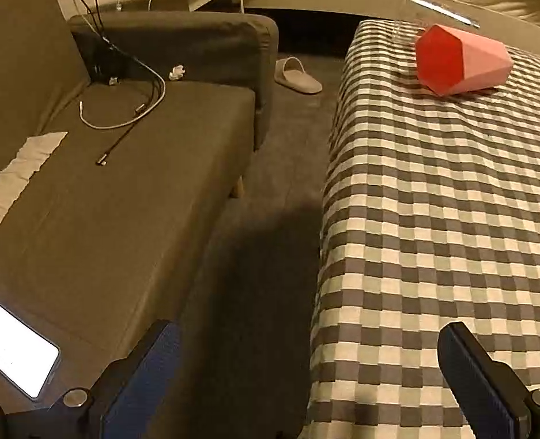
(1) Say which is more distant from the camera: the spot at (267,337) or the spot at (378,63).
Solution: The spot at (267,337).
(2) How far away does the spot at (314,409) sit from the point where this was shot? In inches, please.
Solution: About 5 inches.
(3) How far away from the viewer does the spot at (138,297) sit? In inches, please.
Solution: About 16 inches.
